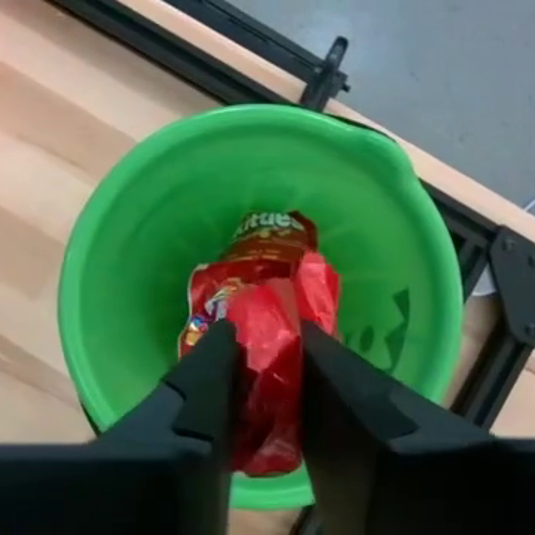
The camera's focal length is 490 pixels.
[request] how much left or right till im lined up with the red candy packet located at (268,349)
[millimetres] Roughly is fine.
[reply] 3 millimetres to the left.
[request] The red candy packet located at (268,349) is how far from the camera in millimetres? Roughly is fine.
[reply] About 89 millimetres.
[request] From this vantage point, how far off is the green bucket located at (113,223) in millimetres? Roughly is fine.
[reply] About 211 millimetres.
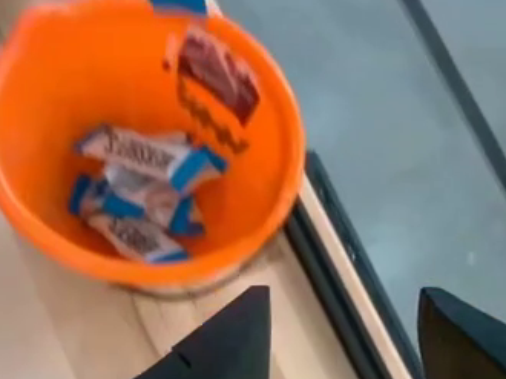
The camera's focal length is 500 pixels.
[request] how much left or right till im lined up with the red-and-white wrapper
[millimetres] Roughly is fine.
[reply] 72 millimetres to the left.
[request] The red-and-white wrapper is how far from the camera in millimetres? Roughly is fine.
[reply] About 335 millimetres.
